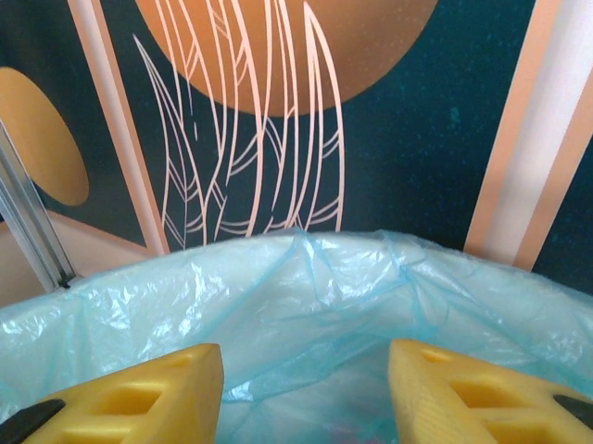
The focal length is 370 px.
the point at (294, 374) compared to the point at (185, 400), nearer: point at (185, 400)
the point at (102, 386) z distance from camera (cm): 6.9
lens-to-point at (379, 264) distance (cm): 15.3
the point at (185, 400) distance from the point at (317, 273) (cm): 9.6
